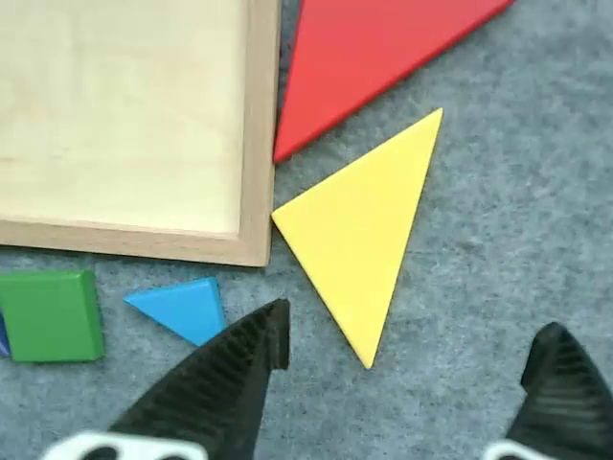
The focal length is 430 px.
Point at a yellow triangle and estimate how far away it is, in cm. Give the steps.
Position in the image: (358, 230)
Edges: (283, 204), (408, 239)
Apparent size = √((408 − 283)² + (239 − 204)²) = 130 px
Actual size ≈ 4.5 cm
Distance from the camera = focal length × actual size ÷ apparent size = 430 × 4.5 ÷ 130 = 14.9 cm
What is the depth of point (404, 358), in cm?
16.8
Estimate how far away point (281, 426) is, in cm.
17.7
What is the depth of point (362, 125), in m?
0.153
